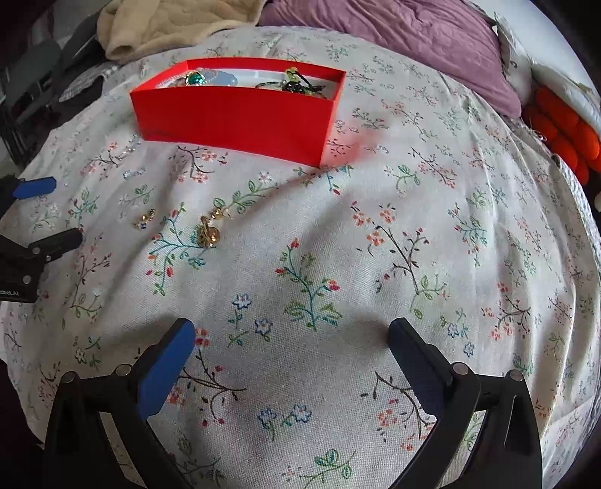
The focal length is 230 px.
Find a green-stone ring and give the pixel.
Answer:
[194, 78]

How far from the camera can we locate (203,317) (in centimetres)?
10.9

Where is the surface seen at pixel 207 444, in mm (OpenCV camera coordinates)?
(-40, 89, 75)

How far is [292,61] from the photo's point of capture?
0.17 meters

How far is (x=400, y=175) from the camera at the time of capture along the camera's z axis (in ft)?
0.54

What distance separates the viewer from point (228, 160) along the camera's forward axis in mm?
160

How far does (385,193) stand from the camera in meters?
0.15

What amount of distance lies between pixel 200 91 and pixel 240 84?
0.206 ft

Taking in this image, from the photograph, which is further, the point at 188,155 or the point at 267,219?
the point at 188,155

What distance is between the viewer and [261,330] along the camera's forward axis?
10.8cm

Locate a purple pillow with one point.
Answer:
(406, 49)

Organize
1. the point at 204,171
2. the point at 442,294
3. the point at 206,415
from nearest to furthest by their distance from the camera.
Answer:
the point at 206,415
the point at 442,294
the point at 204,171

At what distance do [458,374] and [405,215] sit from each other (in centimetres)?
11.5

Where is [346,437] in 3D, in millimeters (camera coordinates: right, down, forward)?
(25, 86, 81)

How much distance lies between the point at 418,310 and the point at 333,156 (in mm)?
134

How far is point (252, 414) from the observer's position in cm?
8.5

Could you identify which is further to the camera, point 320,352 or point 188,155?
point 188,155

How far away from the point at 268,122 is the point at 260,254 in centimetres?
9.4

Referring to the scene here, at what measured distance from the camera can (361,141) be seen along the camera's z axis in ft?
0.62
